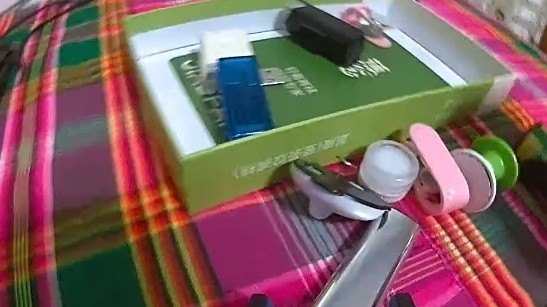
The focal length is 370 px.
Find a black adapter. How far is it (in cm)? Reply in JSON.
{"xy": [323, 34], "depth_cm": 23.5}
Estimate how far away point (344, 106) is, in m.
0.218
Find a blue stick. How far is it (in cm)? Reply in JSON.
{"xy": [243, 97], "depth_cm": 17.2}
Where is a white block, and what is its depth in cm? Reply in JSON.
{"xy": [225, 46], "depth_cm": 20.2}
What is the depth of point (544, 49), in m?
0.889
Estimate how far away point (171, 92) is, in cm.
19.7
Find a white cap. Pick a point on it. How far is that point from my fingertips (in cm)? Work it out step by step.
Where the fingertips would meet: pixel (327, 304), depth ≈ 13.1 cm
White cap: pixel (389, 168), depth ≈ 17.0 cm
Forward = object depth − fingertip depth = 17.0 − 13.1 = 3.9 cm
Right of the fingertips ≈ 2.9 cm
Down from the fingertips ≈ -5.4 cm
Straight-line distance = √(forward² + right² + down²) = √(3.9² + 2.9² + (-5.4)²) = 7.3 cm
